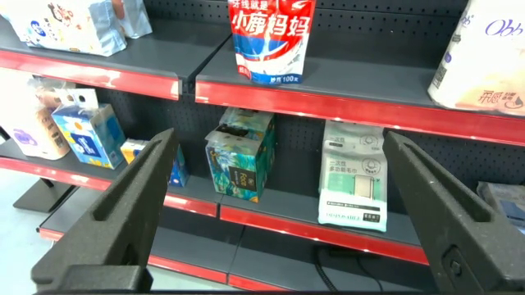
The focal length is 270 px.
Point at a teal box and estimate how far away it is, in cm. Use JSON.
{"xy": [88, 125], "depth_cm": 69.5}
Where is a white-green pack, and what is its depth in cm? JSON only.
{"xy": [353, 181], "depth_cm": 69.5}
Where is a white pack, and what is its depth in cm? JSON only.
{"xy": [134, 16], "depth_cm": 58.1}
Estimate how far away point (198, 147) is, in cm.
85.5
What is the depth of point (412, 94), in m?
0.445
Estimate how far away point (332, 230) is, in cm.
67.6
